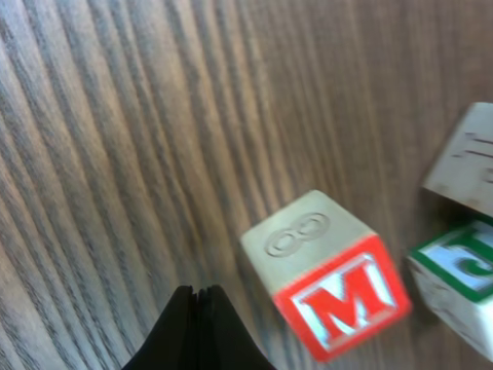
If this photo were flipped vertically, which side of the small red-faced pale wooden cube at pixel column 315, row 251 would the green-faced cube at pixel column 472, row 265 appear on, left or right? -> right
If a tracker's offset is estimated x minus true x (rightward positive), and it put the estimate on the green-faced cube at pixel column 472, row 265 when the truth was the small red-faced pale wooden cube at pixel column 315, row 251, is the offset negative or positive? -> positive
